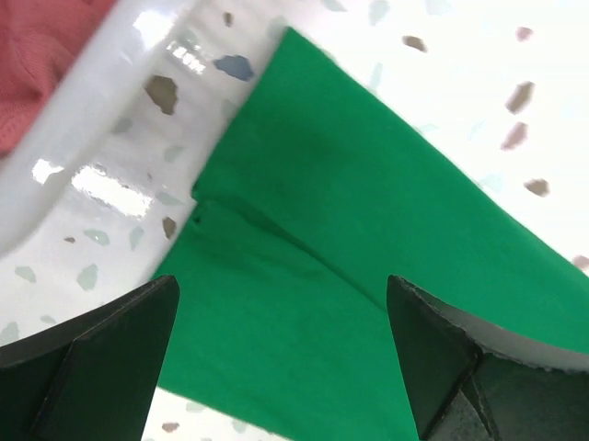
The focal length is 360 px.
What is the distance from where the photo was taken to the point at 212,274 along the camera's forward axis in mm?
211

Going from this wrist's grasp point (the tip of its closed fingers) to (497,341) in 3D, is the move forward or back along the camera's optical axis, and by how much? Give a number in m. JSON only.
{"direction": "back", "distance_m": 0.069}

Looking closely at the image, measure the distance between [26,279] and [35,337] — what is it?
141mm

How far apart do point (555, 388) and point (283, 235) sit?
0.17 meters

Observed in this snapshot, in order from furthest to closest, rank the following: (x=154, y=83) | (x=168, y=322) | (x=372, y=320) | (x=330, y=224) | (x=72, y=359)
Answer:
(x=372, y=320) → (x=330, y=224) → (x=154, y=83) → (x=168, y=322) → (x=72, y=359)

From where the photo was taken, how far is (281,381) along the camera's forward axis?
0.798 ft

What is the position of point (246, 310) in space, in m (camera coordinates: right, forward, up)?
(-0.034, 0.222, -0.054)

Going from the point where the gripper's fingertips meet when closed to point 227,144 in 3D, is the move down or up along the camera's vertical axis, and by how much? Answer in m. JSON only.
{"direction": "up", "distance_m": 0.066}

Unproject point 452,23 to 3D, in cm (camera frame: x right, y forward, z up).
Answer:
(8.2, 19.1, 10.8)

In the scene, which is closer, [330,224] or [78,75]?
[78,75]

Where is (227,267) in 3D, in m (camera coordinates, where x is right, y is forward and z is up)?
(-0.043, 0.212, -0.026)

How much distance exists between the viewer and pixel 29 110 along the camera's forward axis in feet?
0.37

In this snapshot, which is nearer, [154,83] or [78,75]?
[78,75]

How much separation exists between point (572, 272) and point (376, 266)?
0.15 m

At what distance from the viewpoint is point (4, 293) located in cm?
19.5

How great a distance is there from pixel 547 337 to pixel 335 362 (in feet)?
0.54

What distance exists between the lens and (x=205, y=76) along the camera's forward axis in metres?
0.18

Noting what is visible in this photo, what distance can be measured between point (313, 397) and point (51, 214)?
0.660 ft

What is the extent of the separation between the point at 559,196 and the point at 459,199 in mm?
74

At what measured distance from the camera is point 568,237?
0.814 ft

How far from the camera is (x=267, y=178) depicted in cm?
19.9

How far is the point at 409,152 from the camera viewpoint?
0.21 meters

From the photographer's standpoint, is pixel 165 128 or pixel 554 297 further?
pixel 554 297

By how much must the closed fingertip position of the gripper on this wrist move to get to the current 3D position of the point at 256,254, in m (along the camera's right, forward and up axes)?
(-0.018, 0.064, 0.006)

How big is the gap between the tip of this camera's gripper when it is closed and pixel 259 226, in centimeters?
6.5

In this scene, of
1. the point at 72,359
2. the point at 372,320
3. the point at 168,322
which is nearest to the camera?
the point at 72,359

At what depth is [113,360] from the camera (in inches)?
3.76
